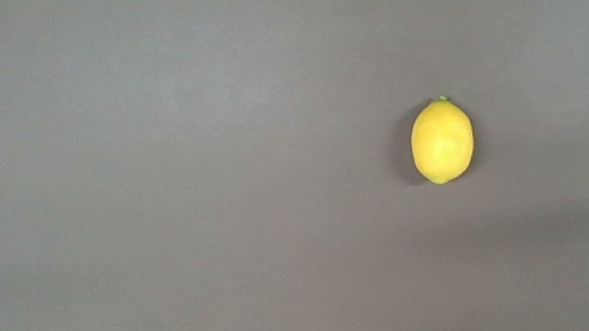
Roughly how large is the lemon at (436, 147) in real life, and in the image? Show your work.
Actual size ≈ 7.7 cm
Opposite edges: (416, 168), (468, 116)
Size in pixels = √((468 − 416)² + (168 − 116)²) = 74 px
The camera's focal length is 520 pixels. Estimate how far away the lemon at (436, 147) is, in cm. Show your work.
Depth = focal length × actual size / size in pixels = 520 × 7.7 / 74 = 54.1 cm
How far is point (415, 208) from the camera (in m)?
0.597
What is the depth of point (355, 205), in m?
0.598
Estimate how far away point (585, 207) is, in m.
0.592
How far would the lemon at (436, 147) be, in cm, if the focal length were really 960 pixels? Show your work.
Depth = focal length × actual size / size in pixels = 960 × 7.7 / 74 = 99.9 cm
